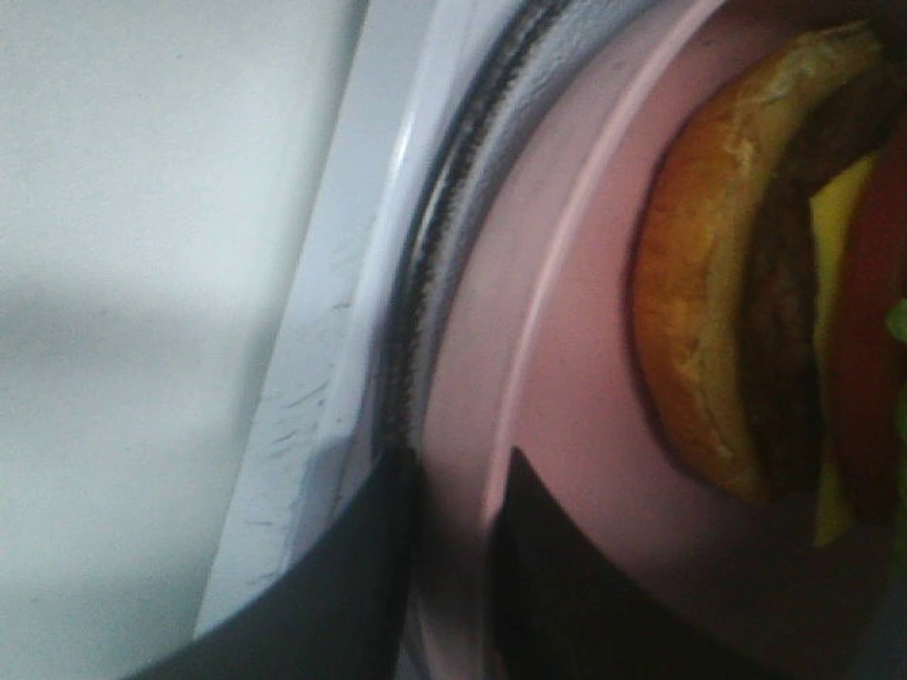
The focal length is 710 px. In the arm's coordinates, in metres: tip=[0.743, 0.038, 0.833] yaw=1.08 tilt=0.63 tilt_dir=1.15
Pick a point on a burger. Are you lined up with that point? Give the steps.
Burger: pixel (770, 265)
Going straight down, the gripper lands at: (275, 361)
Gap right in the picture ≈ 0.071 m
Gap up in the picture ≈ 0.032 m
Picture right, in the arm's axes = (cos(yaw), sin(yaw)) = (cos(1.08), sin(1.08)) = (0.471, 0.882)
Picture up, in the arm's axes = (-sin(yaw), cos(yaw)) = (-0.882, 0.471)
Move = gap right * picture right + gap up * picture up = 0.071 * (0.471, 0.882) + 0.032 * (-0.882, 0.471) = (0.005, 0.078) m
New position = tip + move = (0.743, 0.038) + (0.005, 0.078) = (0.748, 0.116) m
Distance to move = sqrt(0.005^2 + 0.078^2) = 0.078 m
Lined up (within 0.02 m)? 0.078 >= 0.02, so no
